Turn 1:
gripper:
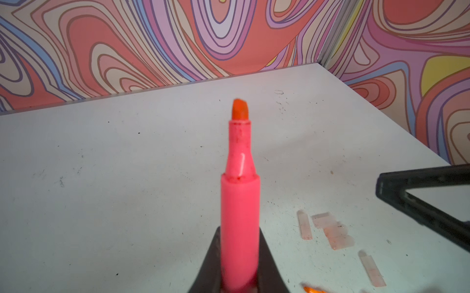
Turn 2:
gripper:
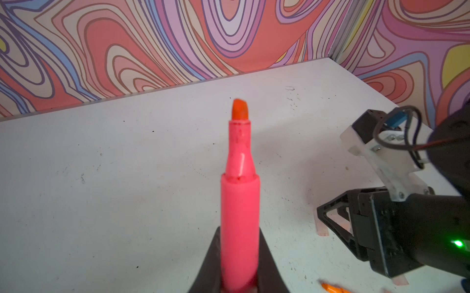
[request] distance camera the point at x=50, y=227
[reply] Approx. 249 millimetres.
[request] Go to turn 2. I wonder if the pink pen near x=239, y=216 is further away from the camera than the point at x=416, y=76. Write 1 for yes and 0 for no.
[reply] 0
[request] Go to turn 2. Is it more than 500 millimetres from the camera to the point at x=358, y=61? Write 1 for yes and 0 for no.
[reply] 1
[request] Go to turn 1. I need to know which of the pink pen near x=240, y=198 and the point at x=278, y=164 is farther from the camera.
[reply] The point at x=278, y=164.
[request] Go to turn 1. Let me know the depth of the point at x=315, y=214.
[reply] Approx. 299 millimetres.
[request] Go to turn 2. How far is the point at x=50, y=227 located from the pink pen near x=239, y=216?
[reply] Approx. 355 millimetres.
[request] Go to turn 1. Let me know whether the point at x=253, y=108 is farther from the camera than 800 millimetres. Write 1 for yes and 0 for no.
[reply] 0
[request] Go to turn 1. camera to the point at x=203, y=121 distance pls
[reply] Approx. 407 millimetres.
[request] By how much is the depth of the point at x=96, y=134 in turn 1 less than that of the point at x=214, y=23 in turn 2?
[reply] 93 millimetres.
